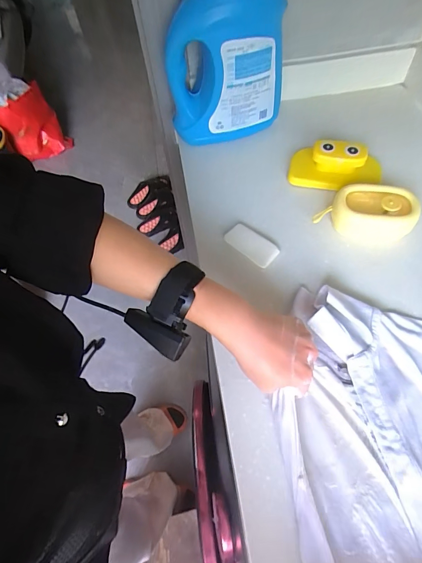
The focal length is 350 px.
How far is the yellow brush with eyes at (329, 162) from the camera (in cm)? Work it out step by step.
Edges: (290, 160), (381, 170)
Real span ≈ 13.8 cm
Apparent span = sqrt((381 - 290)^2 + (170 - 160)^2) = 92 px
Depth = focal length * real span / apparent span = 350 * 13.8 / 92 = 52.5 cm
